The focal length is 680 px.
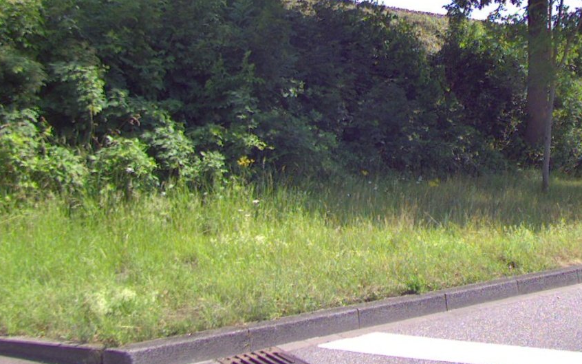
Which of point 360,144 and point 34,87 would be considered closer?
point 34,87

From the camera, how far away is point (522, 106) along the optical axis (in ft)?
65.9

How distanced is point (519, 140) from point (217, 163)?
477 inches

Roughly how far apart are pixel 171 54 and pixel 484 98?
11.8 meters

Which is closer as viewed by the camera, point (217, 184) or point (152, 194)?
point (152, 194)

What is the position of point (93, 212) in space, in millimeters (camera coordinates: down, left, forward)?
(306, 2098, 7549)

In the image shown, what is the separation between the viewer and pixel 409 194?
446 inches

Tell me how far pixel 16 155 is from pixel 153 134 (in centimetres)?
195

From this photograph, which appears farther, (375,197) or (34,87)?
(375,197)

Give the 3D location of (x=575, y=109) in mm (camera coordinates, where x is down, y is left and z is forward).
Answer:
(-2095, -8574, 19868)

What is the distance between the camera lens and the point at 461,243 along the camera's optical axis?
7887 mm

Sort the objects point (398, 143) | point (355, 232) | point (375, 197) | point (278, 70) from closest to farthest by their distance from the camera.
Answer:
point (355, 232), point (375, 197), point (278, 70), point (398, 143)

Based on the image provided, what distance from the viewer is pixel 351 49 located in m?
16.4

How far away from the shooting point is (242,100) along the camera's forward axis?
10.3 metres

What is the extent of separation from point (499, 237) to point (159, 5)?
6784 mm

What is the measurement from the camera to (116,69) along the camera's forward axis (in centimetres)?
1077

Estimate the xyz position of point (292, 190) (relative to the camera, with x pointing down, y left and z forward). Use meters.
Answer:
(0.12, -0.05, 10.75)

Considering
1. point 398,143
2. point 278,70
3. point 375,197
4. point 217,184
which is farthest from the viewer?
point 398,143

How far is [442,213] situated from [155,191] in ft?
13.9

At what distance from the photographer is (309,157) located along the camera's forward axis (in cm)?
1145

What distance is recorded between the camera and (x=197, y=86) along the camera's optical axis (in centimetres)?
1147

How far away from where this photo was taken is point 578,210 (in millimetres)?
11083

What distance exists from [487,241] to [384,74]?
10.8 meters
